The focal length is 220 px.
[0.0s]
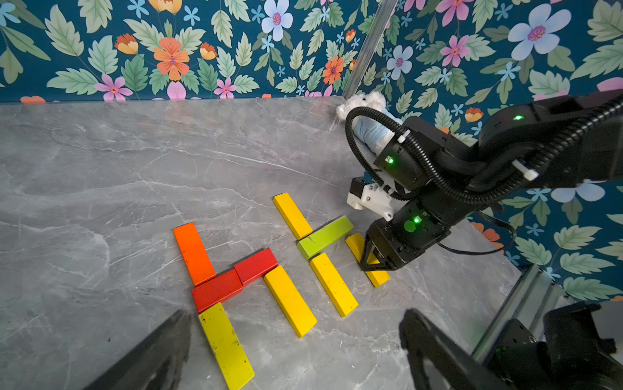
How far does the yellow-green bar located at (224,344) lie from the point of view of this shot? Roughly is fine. Seen from the camera, the yellow-green bar located at (224,344) lies at a depth of 26 cm.
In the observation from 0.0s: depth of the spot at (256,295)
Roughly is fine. The range from the camera to the spot at (256,295) is 31 cm.
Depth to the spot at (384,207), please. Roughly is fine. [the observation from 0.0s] Seen from the camera, the spot at (384,207) lies at a depth of 33 cm.
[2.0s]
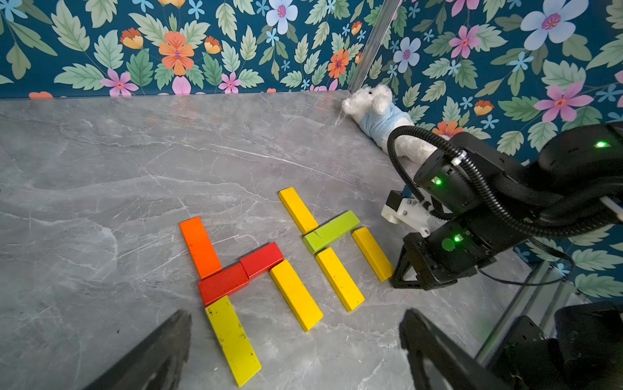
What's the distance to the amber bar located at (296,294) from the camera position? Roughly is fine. The camera sees the amber bar located at (296,294) at a depth of 31 cm.
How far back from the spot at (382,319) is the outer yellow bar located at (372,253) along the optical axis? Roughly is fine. With the spot at (382,319) set to zero depth, the outer yellow bar located at (372,253) sits at 5 cm.
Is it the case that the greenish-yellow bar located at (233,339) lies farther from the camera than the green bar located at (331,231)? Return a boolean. false
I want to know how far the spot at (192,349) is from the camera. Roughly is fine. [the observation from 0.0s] The distance between the lens and the spot at (192,349) is 26 cm.
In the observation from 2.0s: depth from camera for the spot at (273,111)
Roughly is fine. The depth of the spot at (273,111) is 59 cm.
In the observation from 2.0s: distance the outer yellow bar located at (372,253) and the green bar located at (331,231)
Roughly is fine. The estimated distance from the green bar located at (331,231) to the outer yellow bar located at (372,253) is 8 cm.
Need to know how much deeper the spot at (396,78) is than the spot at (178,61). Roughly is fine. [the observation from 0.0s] The depth gap between the spot at (178,61) and the farther spot at (396,78) is 20 cm.
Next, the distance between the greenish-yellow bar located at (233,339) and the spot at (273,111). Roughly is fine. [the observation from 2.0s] The distance separating the greenish-yellow bar located at (233,339) and the spot at (273,111) is roughly 50 cm.
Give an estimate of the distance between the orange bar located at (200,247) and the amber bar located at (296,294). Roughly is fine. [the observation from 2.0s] The vector from the orange bar located at (200,247) to the amber bar located at (296,294) has a length of 15 cm.
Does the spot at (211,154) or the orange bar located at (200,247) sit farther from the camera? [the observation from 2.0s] Out of the spot at (211,154) and the orange bar located at (200,247), the one further from the camera is the spot at (211,154).
